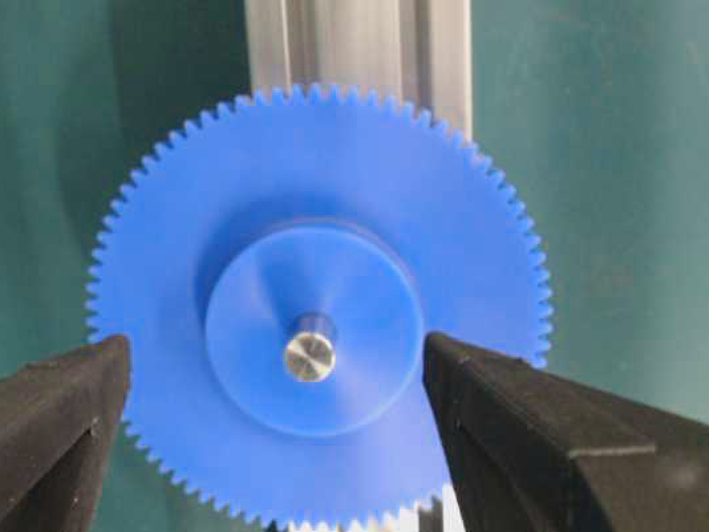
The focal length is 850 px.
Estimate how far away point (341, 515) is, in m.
0.236
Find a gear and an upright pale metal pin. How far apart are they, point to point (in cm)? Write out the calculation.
Gear: pixel (328, 174), depth ≈ 21.0 cm
Upright pale metal pin: pixel (311, 356), depth ≈ 19.6 cm
Gap across the image ≈ 4.5 cm
Depth gap = 21.0 − 19.6 = 1.4 cm
Straight-line distance = √(gap across the image² + depth gap²) = √(4.5² + 1.4²) = 4.7 cm
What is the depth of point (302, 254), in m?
0.207
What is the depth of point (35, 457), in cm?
11.8
